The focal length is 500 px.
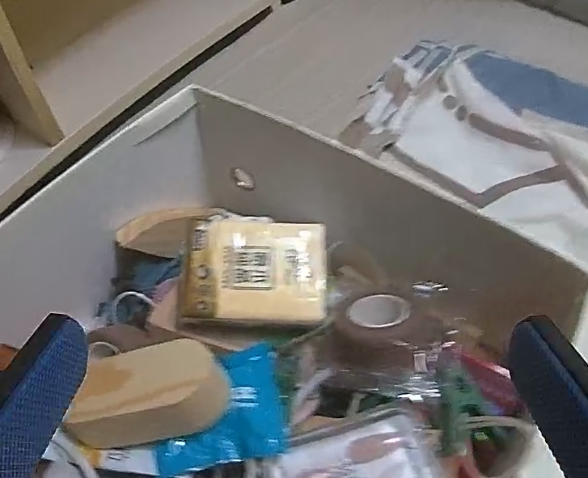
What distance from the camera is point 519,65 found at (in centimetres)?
46.7

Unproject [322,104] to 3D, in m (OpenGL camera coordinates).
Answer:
(0.028, 0.134, -0.488)

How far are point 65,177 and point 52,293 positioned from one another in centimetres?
7.7

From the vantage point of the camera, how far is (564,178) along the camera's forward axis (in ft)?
1.171

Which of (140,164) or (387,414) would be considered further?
(140,164)

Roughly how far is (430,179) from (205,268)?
0.214 metres

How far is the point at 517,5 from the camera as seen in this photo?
0.586 m

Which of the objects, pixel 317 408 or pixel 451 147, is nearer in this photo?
pixel 317 408

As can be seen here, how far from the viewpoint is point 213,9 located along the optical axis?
2.042 feet

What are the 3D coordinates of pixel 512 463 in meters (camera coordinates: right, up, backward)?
(0.082, -0.089, -0.166)

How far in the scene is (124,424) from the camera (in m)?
0.205

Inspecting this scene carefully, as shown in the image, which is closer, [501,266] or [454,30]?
[501,266]

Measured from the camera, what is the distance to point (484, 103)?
1.293ft

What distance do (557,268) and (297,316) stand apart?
0.421 ft

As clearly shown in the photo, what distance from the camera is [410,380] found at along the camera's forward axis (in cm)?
21.5

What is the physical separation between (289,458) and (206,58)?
0.509 m

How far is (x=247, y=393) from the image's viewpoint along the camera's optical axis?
0.224 meters

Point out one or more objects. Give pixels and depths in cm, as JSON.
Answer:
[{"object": "blue wrapper", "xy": [244, 408], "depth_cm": 21.7}, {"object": "yellow packet", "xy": [252, 275], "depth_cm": 25.3}, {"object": "patterned blanket", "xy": [580, 168], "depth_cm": 35.5}, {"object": "bed", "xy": [313, 23], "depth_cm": 60.4}, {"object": "long wooden block", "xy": [143, 392], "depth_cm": 20.7}, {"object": "brown tape roll", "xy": [378, 315], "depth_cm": 23.9}]
